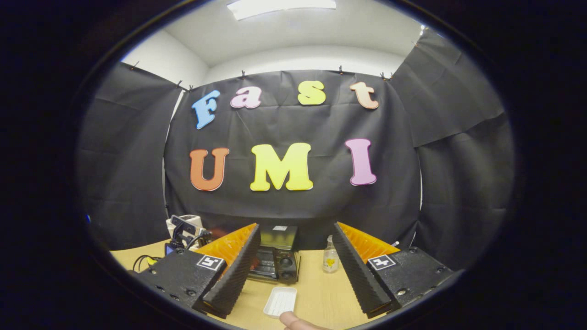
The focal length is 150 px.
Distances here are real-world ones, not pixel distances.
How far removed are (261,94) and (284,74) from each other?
0.299m

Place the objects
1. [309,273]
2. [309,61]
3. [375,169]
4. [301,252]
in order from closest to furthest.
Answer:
[309,273] → [301,252] → [375,169] → [309,61]

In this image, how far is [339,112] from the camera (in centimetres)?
86.9

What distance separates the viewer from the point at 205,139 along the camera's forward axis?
2.898 ft

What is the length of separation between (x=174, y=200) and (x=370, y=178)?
53.97 inches

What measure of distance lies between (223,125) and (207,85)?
0.632 metres

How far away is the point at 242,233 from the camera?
0.399ft

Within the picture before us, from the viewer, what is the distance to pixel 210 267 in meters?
0.053

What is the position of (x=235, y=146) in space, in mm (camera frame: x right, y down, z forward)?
(-370, -155, 865)

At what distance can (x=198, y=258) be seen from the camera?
5.9 cm

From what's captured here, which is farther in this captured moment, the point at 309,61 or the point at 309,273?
the point at 309,61

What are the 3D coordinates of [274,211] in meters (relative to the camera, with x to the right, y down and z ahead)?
(-0.109, 0.266, 0.768)

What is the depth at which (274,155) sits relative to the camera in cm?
84.6

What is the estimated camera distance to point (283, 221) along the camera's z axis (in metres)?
0.751

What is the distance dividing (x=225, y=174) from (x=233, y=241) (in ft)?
2.672

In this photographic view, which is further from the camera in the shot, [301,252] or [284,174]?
[284,174]

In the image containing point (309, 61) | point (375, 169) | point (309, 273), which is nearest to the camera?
point (309, 273)

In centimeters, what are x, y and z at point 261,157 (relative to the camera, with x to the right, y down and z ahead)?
(-19.9, -7.2, 84.9)

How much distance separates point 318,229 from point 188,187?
34.94 inches

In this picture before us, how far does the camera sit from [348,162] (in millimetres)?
797

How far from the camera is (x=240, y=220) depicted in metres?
0.752

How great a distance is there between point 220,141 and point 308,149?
1.875ft
